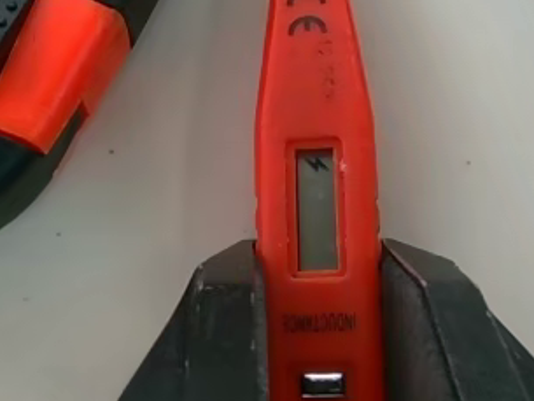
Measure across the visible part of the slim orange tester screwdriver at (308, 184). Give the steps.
True span ≈ 1.6 cm
Opposite edges: (257, 187), (376, 182)
Span in pixels = √((376 − 257)² + (187 − 182)²) = 119 px
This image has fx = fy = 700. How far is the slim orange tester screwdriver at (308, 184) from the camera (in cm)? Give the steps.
Depth = focal length × true span ÷ span in pixels = 700 × 1.6 ÷ 119 = 9.4 cm
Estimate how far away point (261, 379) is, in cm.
6.5
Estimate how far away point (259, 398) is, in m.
0.064
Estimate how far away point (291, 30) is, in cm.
9.9
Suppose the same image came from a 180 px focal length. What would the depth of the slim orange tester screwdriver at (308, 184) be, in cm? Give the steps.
Depth = focal length × true span ÷ span in pixels = 180 × 1.6 ÷ 119 = 2.4 cm
